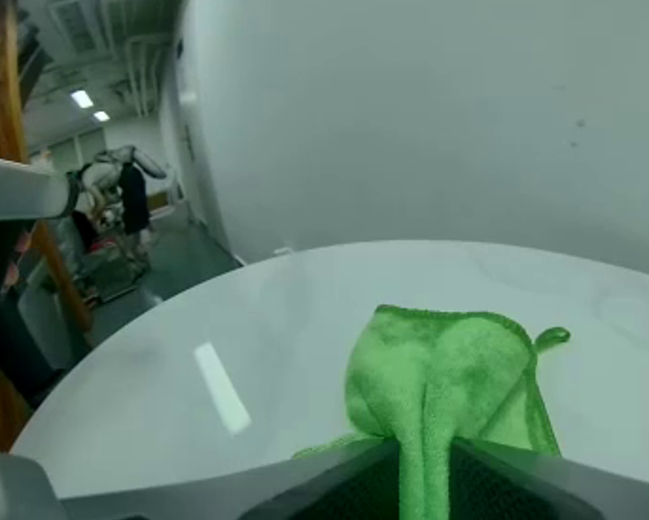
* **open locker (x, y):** no open locker visible
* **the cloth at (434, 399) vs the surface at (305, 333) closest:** the cloth at (434, 399)
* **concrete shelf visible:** no
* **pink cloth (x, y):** no pink cloth visible
